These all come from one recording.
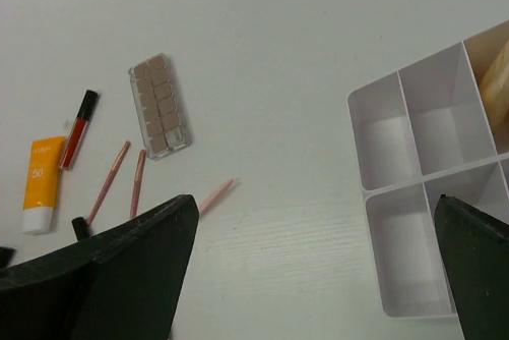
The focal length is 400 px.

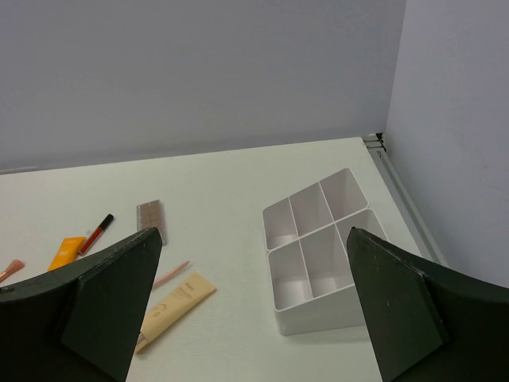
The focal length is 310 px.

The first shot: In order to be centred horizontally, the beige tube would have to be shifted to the left.
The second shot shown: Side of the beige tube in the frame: left.
